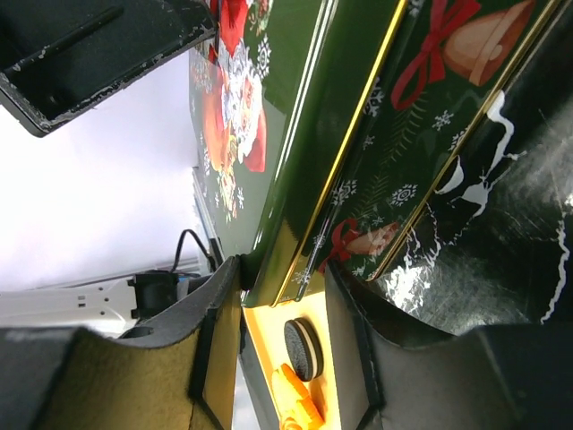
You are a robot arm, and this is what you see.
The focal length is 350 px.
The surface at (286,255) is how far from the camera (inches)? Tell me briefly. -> The surface at (286,255) appears at a camera distance of 4.7in.
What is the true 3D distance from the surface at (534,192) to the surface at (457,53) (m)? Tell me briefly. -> Straight-line distance, the surface at (534,192) to the surface at (457,53): 0.046m.
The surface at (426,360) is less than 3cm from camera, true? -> No.
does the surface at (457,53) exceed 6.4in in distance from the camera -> No.
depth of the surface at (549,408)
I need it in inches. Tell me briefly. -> The surface at (549,408) appears at a camera distance of 1.1in.
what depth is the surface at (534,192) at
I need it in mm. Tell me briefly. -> In this image, the depth of the surface at (534,192) is roughly 98mm.
